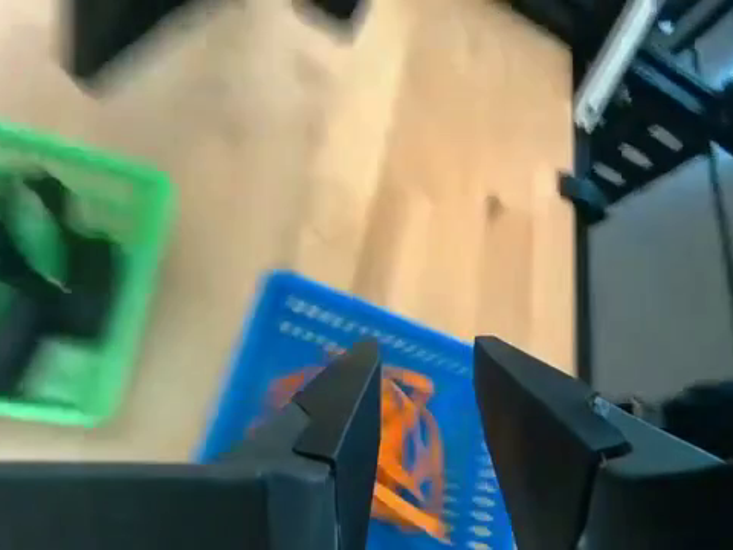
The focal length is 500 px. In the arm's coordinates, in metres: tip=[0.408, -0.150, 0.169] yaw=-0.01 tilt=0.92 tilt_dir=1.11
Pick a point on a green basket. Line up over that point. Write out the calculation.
Green basket: pixel (66, 394)
Where the gripper would land: (234, 451)
Offset right in the picture ~ -0.078 m
Offset up in the picture ~ 0.019 m
Picture right, in the arm's axes = (cos(yaw), sin(yaw)) = (cos(-0.01), sin(-0.01)) = (1.000, -0.010)
Picture up, in the arm's axes = (-sin(yaw), cos(yaw)) = (0.010, 1.000)
Move = offset right * picture right + offset up * picture up = -0.078 * (1.000, -0.010) + 0.019 * (0.010, 1.000) = (-0.078, 0.020) m
Goal = tip + move = (0.408, -0.150) + (-0.078, 0.020) = (0.330, -0.130) m
Distance to move = sqrt((-0.078)**2 + 0.020**2) = 0.081 m
Lined up to begin with (within 0.02 m)? 0.081 >= 0.02, so no
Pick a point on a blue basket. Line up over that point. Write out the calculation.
Blue basket: pixel (307, 323)
Where the gripper would land: (234, 451)
Offset right in the picture ~ 0.022 m
Offset up in the picture ~ 0.062 m
Picture right, in the arm's axes = (cos(yaw), sin(yaw)) = (cos(-0.01), sin(-0.01)) = (1.000, -0.010)
Picture up, in the arm's axes = (-sin(yaw), cos(yaw)) = (0.010, 1.000)
Move = offset right * picture right + offset up * picture up = 0.022 * (1.000, -0.010) + 0.062 * (0.010, 1.000) = (0.023, 0.062) m
Goal = tip + move = (0.408, -0.150) + (0.023, 0.062) = (0.431, -0.088) m
Distance to move = sqrt(0.023**2 + 0.062**2) = 0.066 m
Lined up to begin with (within 0.02 m)? 0.066 >= 0.02, so no
